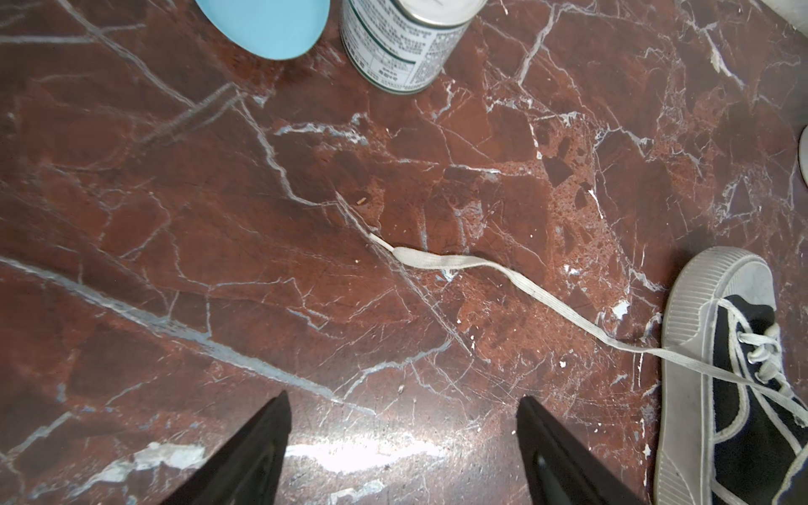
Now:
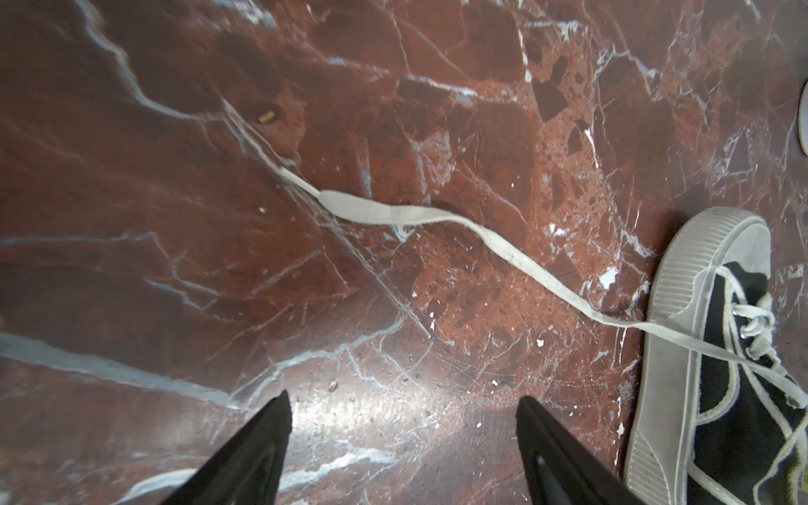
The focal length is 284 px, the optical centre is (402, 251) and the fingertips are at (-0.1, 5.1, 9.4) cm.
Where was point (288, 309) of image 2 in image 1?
[371, 330]
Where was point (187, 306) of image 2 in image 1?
[310, 327]
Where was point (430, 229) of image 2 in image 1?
[469, 271]
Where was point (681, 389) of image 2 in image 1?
[698, 410]
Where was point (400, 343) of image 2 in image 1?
[449, 359]
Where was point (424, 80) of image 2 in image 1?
[462, 166]
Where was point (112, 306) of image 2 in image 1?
[268, 326]
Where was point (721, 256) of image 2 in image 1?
[722, 290]
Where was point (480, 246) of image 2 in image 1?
[508, 284]
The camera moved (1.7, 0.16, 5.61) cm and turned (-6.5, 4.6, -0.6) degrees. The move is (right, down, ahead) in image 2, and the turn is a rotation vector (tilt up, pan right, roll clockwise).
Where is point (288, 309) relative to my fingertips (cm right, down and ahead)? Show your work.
In image 1: (371, 330)
Lens distortion: small
With the camera's turn undone = (371, 330) rotated by (6.5, -4.6, 0.6) degrees = (348, 296)
Parallax in x = 348 - 288 = 60 px
Pixels from centre = 348 - 402 = -54 px
Depth = (focal length · move right - pixels from centre · move ahead) / parallax = (284 · 1.7 - (-54) · 5.61) / 60 = (482.8 - (-302.94)) / 60 = 785.74 / 60 = 13.1 cm
Right of the camera ≈ -5.3 cm
Down from the camera ≈ 2.5 cm
From the fingertips = (right, down, depth) - fingertips = (-5.3, 2.5, 13.1) - (-0.1, 5.1, 9.4) = (-5.2, -2.6, 3.7) cm
If I closed now, would that point be between the fingertips? no
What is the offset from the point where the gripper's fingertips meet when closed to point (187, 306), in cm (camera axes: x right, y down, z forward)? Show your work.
In image 1: (310, 327)
Lens distortion: small
With the camera's turn undone = (310, 327) rotated by (6.5, -4.6, 0.6) degrees = (286, 294)
Parallax in x = 286 - 187 = 99 px
Pixels from centre = 286 - 402 = -116 px
Depth = (focal length · move right - pixels from centre · move ahead) / parallax = (284 · 1.7 - (-116) · 5.61) / 99 = (482.8 - (-650.76)) / 99 = 1133.56 / 99 = 11.5 cm
Right of the camera = (x - centre x) · depth / focal length = (187 - 402) · 11.5 / 284 = -8.7 cm
Down from the camera = (y - centre y) · depth / focal length = (306 - 251) · 11.5 / 284 = 2.2 cm
From the fingertips = (right, down, depth) - fingertips = (-8.7, 2.2, 11.5) - (-0.1, 5.1, 9.4) = (-8.6, -2.9, 2.1) cm
If I closed now, would that point be between the fingertips? no
